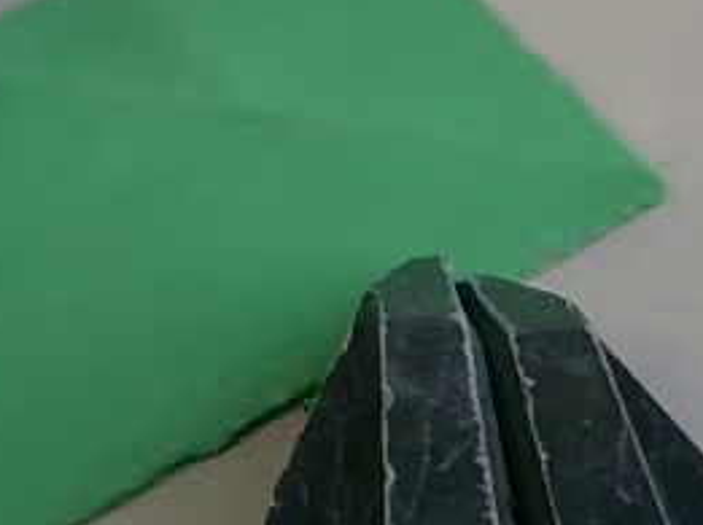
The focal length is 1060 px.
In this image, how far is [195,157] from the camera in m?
0.12

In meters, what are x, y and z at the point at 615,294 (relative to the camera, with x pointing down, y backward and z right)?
(0.003, -0.109, 0.028)

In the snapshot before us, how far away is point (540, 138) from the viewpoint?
12.2 cm

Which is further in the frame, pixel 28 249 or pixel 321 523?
pixel 28 249

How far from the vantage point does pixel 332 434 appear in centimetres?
7.2

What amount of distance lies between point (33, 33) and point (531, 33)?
0.07 meters

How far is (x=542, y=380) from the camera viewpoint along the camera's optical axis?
73mm

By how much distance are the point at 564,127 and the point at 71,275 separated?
0.06m

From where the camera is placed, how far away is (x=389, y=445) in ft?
0.22

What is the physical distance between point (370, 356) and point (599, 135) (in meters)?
0.06

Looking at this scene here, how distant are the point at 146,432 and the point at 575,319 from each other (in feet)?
0.15

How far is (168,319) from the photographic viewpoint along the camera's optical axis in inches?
4.35

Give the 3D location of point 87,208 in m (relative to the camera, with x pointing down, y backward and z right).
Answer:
(-0.006, -0.121, -0.030)

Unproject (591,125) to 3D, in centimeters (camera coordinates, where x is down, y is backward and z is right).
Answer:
(-1.6, -12.2, 2.8)

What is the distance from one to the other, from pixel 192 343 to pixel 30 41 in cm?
5.5

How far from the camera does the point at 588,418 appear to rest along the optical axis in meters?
0.07

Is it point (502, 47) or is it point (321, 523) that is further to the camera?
point (502, 47)

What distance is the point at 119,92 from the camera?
13.1cm

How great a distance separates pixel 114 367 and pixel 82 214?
0.070 feet

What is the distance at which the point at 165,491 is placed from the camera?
100mm
